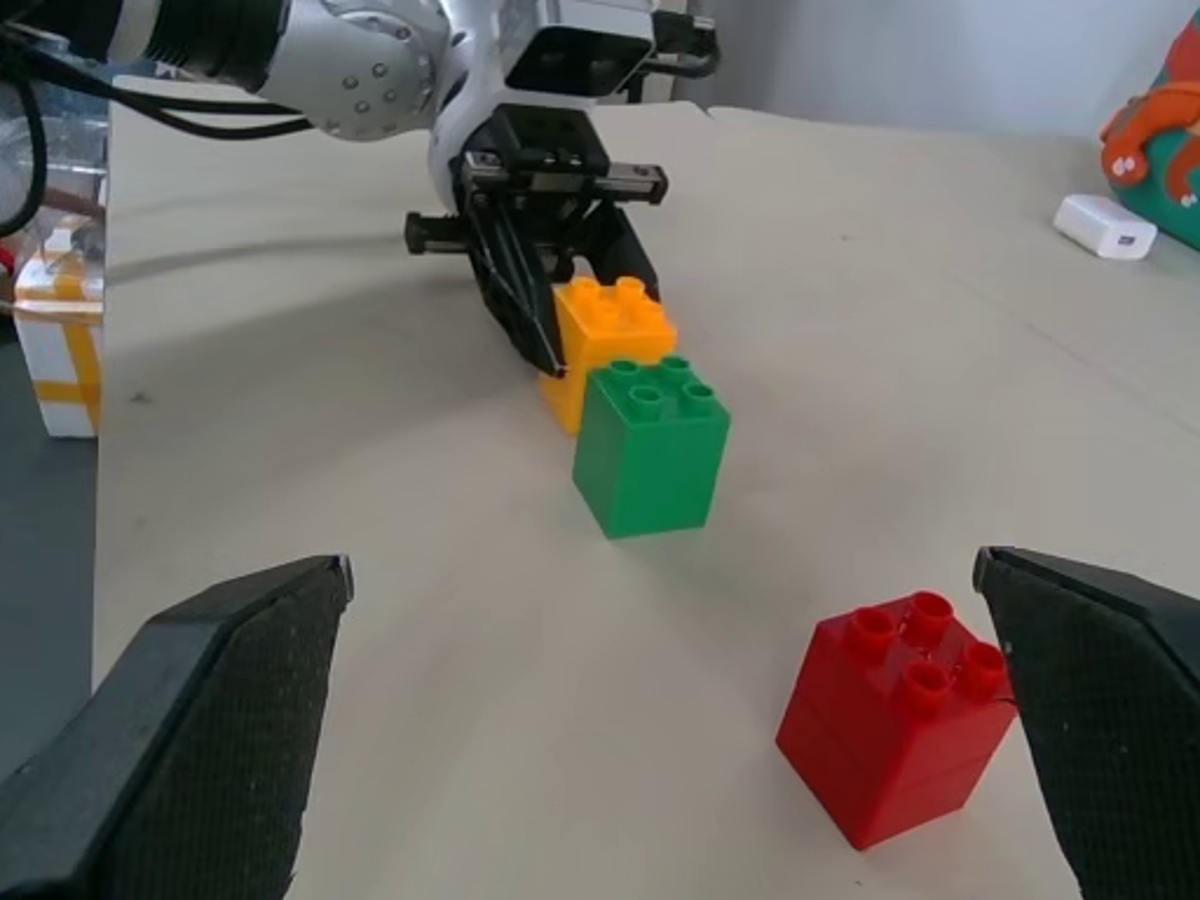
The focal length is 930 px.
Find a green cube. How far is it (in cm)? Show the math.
Pixel: (652, 434)
Opposite edges: (636, 532), (667, 357)
Span in pixels = sqrt((667 - 636)**2 + (532 - 357)**2) = 178 px
Physical span ~ 5.1 cm
Depth = focal length * physical span / span in pixels = 930 * 5.1 / 178 = 26.6 cm
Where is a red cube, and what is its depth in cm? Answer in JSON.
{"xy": [903, 704], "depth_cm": 17.9}
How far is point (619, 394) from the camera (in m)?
0.257
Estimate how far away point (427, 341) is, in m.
0.354
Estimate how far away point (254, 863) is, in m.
0.074
